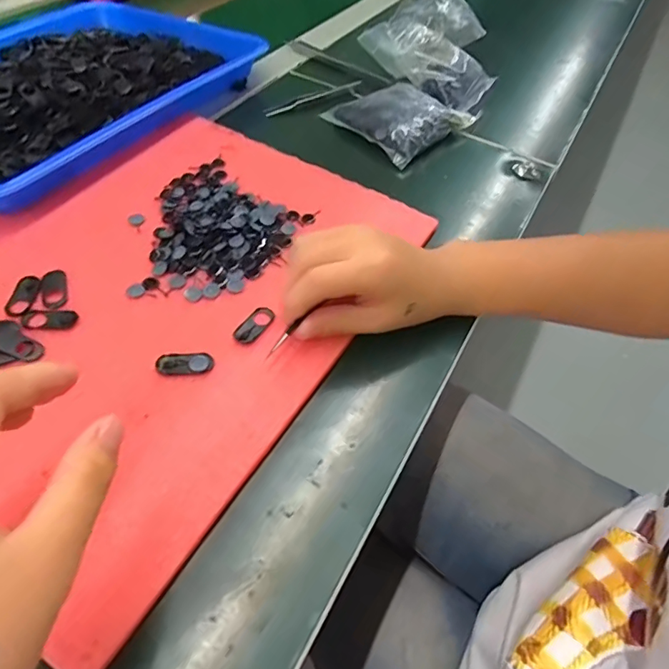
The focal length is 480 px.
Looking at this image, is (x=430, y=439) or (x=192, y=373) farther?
(x=430, y=439)

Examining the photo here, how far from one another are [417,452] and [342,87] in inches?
15.03

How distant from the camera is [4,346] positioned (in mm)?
270

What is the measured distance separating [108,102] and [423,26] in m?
0.347

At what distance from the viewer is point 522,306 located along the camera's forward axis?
318 millimetres

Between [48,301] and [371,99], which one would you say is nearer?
[48,301]

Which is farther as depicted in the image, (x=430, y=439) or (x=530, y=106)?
(x=530, y=106)

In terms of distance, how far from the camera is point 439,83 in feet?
1.644

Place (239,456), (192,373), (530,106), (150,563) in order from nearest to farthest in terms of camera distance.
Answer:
(150,563) < (239,456) < (192,373) < (530,106)

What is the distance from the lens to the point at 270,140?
0.488 m

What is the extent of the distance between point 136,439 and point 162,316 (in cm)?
8.2

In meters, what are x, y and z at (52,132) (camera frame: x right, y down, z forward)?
(-0.230, -0.164, 0.394)

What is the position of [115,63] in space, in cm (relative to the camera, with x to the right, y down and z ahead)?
(-21.3, -26.2, 47.0)

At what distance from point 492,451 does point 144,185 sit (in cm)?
34.2

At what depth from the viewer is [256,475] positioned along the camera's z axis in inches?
9.80

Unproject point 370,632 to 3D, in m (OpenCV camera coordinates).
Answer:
(0.033, 0.273, 0.444)

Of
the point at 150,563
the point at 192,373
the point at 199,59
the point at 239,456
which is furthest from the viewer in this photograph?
the point at 199,59

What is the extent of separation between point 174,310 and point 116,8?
460mm

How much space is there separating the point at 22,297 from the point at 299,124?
0.988 feet

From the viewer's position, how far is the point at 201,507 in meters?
0.231

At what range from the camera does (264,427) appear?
257mm

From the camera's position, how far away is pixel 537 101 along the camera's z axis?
1.185 m

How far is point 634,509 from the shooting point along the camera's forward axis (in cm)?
35.8
